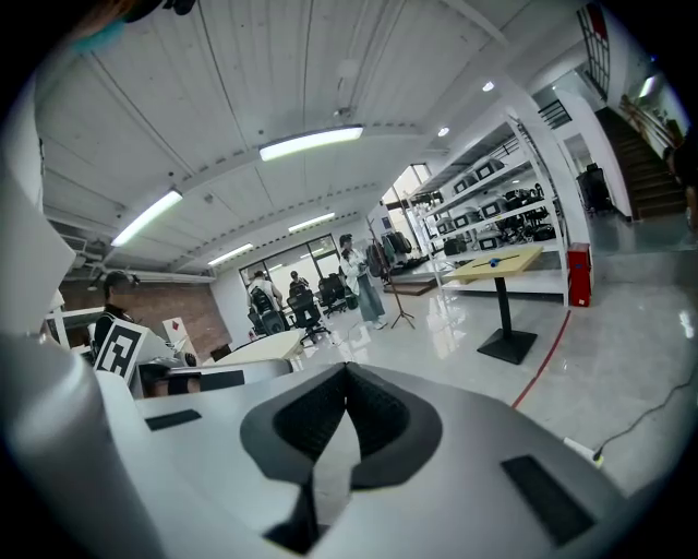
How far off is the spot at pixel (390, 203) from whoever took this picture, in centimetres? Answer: ~605.2 cm
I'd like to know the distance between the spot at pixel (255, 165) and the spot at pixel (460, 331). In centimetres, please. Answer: ~307.8 cm
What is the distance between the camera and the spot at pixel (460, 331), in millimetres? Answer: ~1552 mm
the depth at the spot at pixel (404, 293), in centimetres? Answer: ~385.3 cm
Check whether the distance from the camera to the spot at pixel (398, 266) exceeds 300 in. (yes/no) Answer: no
